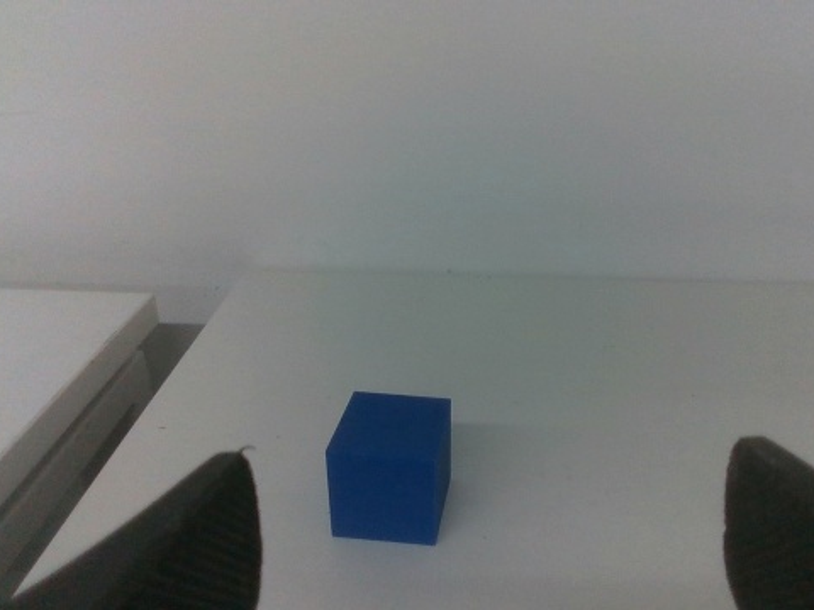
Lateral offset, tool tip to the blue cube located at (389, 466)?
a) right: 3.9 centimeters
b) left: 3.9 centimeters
b
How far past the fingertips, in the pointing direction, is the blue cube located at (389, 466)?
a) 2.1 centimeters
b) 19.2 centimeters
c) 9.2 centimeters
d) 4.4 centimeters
b
